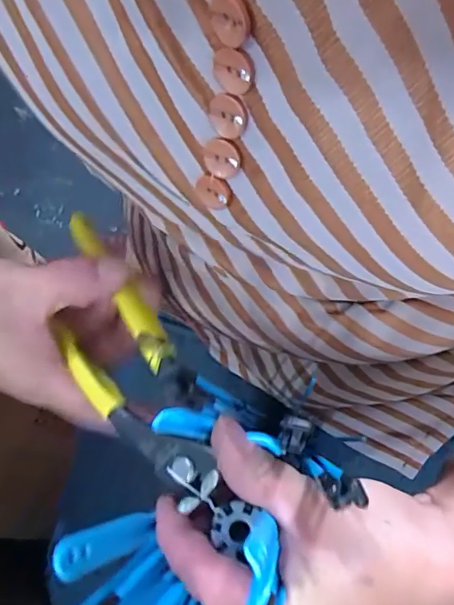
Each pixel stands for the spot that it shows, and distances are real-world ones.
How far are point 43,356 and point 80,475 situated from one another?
181 millimetres

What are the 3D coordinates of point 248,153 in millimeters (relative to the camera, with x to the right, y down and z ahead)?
(7, -46, 156)

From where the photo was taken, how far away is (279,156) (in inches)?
5.94

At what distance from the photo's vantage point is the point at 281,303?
243 mm

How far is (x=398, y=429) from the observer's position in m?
0.318

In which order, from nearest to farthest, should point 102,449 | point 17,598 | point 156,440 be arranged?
point 156,440, point 102,449, point 17,598

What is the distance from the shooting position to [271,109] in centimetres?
14.3

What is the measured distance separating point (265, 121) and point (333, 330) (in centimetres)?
12.5

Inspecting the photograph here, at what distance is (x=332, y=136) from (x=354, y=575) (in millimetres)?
140

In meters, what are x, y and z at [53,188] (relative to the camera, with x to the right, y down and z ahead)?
(-0.422, -0.275, 1.288)

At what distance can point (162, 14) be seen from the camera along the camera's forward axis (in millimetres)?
141

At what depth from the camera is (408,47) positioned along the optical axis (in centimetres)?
12.0

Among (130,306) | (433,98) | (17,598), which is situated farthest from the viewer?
(17,598)

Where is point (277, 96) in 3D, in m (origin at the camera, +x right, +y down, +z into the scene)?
(0.015, -0.057, 0.140)

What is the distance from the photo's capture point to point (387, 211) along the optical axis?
14.3cm

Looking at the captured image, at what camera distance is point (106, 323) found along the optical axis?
10.73 inches

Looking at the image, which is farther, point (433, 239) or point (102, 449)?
point (102, 449)

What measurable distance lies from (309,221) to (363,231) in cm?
1.8

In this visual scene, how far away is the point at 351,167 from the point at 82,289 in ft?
0.448

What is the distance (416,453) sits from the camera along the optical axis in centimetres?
30.9

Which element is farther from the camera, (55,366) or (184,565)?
(55,366)

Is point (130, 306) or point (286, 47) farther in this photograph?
point (130, 306)
